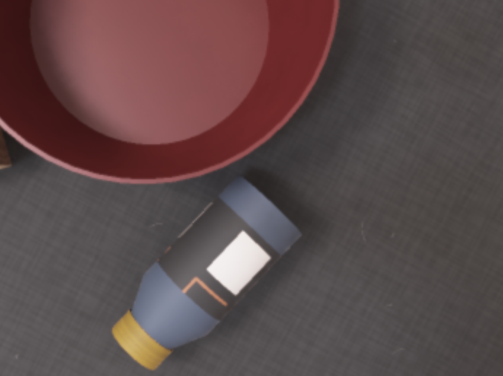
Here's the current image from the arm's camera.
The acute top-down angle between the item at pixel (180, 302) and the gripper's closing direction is 46 deg.
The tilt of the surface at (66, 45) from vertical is 90 deg.
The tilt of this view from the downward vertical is 6 deg.
